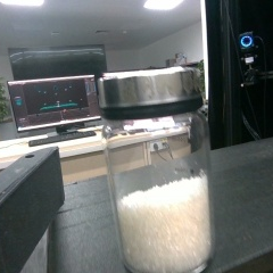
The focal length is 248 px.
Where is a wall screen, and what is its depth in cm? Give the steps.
Position in the image: (56, 63)
Edges: (11, 64), (105, 58)
Apparent size = √((105 − 11)² + (64 − 58)²) = 94 px
Actual size ≈ 166.1 cm
Distance = focal length × actual size ÷ apparent size = 248 × 166.1 ÷ 94 = 438.2 cm
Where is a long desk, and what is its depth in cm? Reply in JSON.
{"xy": [0, 149], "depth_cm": 145.4}
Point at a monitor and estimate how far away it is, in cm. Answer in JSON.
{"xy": [55, 102], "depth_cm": 162.4}
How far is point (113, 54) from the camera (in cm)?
505.1
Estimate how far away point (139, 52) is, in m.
5.33
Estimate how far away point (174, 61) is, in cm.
477.1
